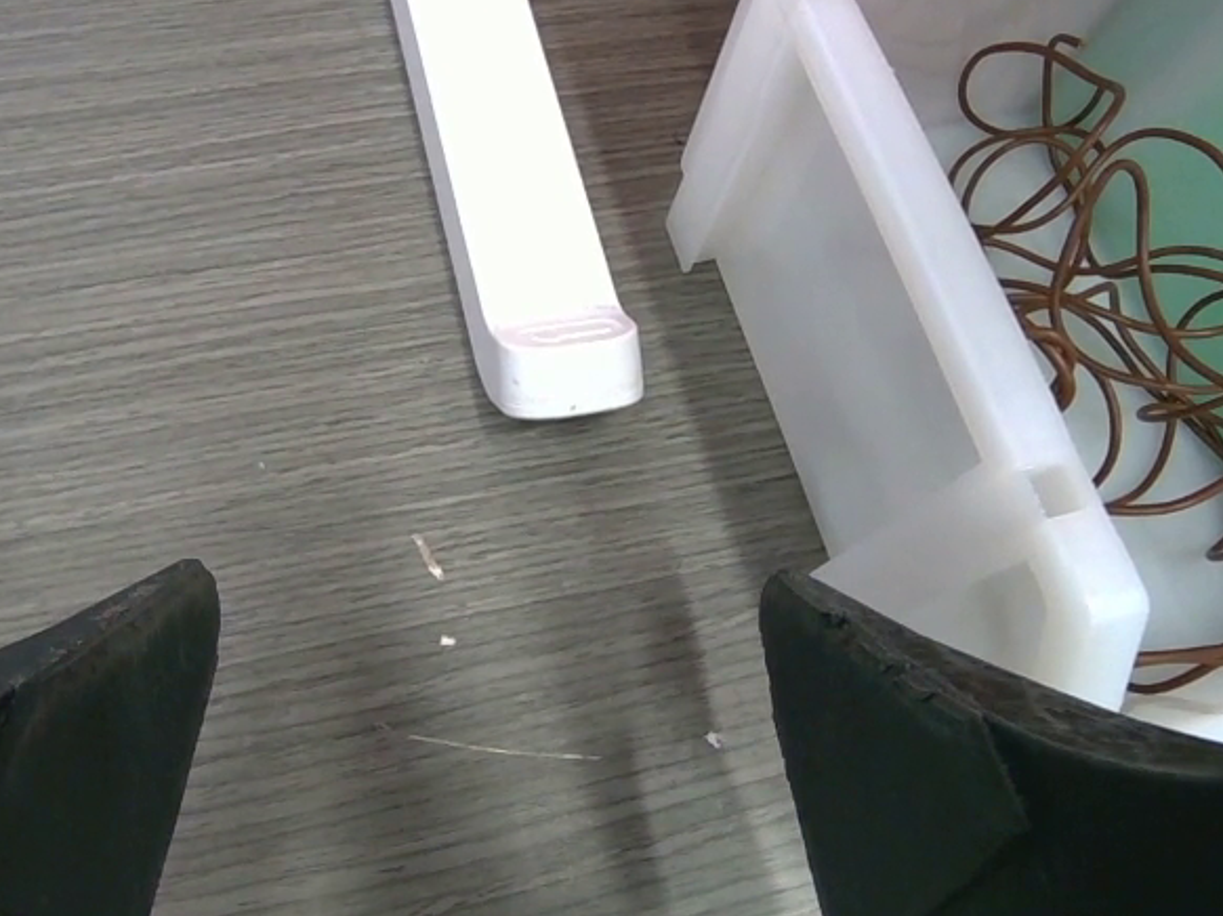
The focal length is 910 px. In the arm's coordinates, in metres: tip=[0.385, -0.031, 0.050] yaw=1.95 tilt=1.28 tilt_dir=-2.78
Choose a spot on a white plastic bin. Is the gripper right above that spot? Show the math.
White plastic bin: at (978, 545)
Where the gripper would land: (481, 636)
Gap right in the picture ≈ 0.067 m
Gap up in the picture ≈ -0.003 m
Picture right, in the arm's axes = (cos(yaw), sin(yaw)) = (cos(1.95), sin(1.95)) = (-0.370, 0.929)
Picture up, in the arm's axes = (-sin(yaw), cos(yaw)) = (-0.929, -0.370)
Move = gap right × picture right + gap up × picture up = 0.067 × (-0.370, 0.929) + (-0.003) × (-0.929, -0.370) = (-0.022, 0.063) m
Goal = tip + move = (0.385, -0.031) + (-0.022, 0.063) = (0.363, 0.032) m
Length of the move = √((-0.022)² + 0.063²) = 0.067 m
Lined up (within 0.02 m)? 0.067 ≥ 0.02, so no
